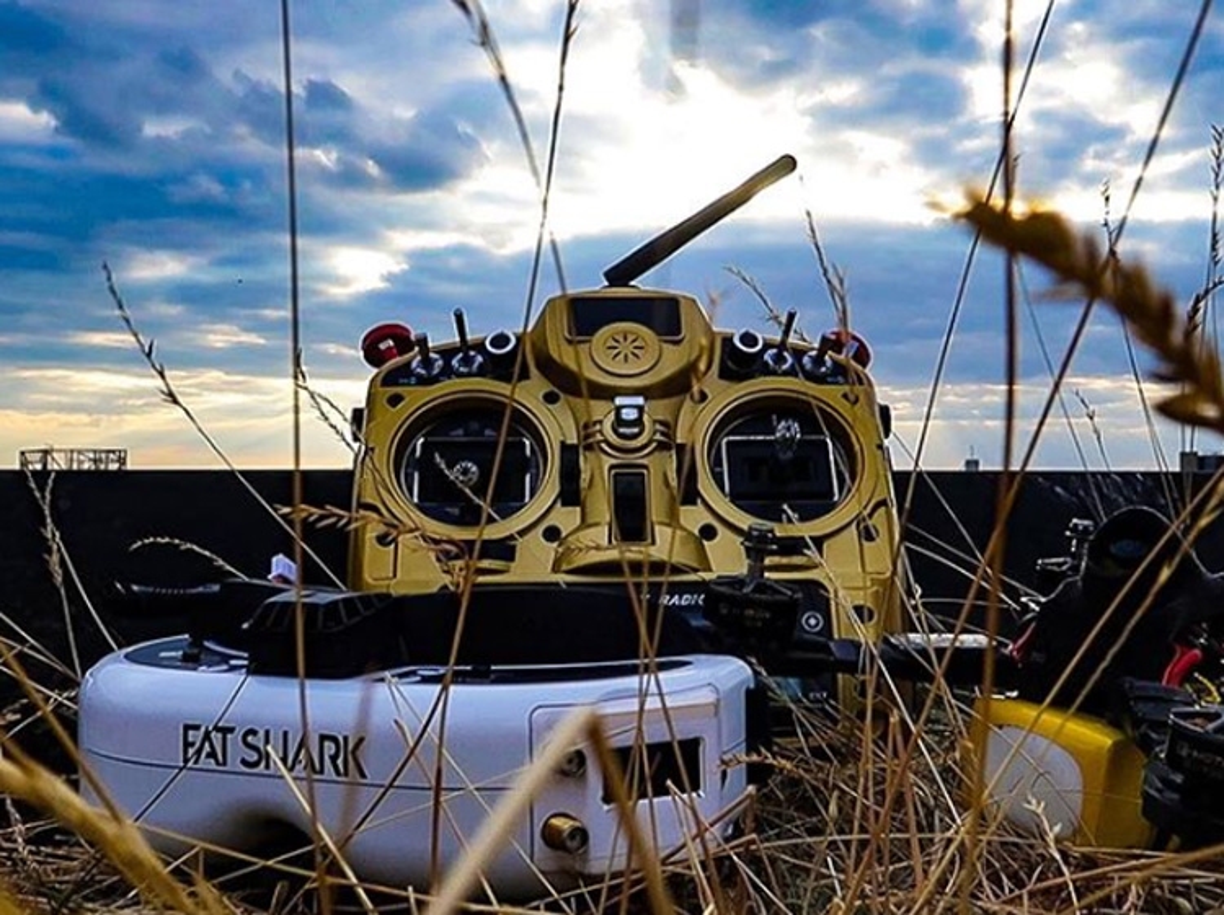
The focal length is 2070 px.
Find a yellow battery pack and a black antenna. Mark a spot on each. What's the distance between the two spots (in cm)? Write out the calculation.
Yellow battery pack: at (1061, 773), depth ≈ 52.7 cm
Black antenna: at (696, 224), depth ≈ 79.3 cm
Offset across the image ≈ 18.9 cm
Depth offset = 79.3 - 52.7 = 26.6 cm
Straight-line distance = sqrt(offset across the image^2 + depth offset^2) = sqrt(18.9^2 + 26.6^2) = 32.6 cm
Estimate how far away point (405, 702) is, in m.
0.497
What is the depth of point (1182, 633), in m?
0.536
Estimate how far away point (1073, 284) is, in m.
0.282
